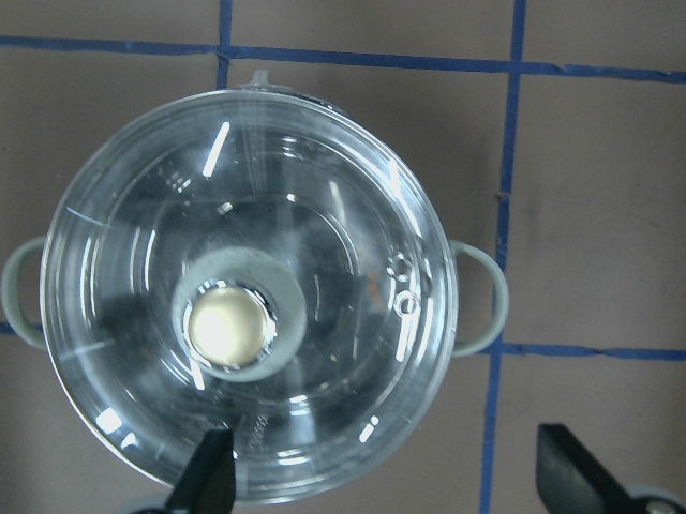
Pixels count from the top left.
<question>Right or left — which way should the gripper go to back away from the beige knob?</question>
<answer>Right</answer>
<question>Would the gripper's fingertips need to travel 9.8 inches or less in a straight line to reach the lid? Write 1 for yes and 0 for no.</question>
<answer>1</answer>
<question>robot gripper, avoid the beige knob: which vertical image direction?</question>
<answer>Down</answer>
<question>With a forward move of 1 inch, do the fingertips end up beyond where they'd be level with the beige knob? Write 1 for yes and 0 for no.</question>
<answer>0</answer>
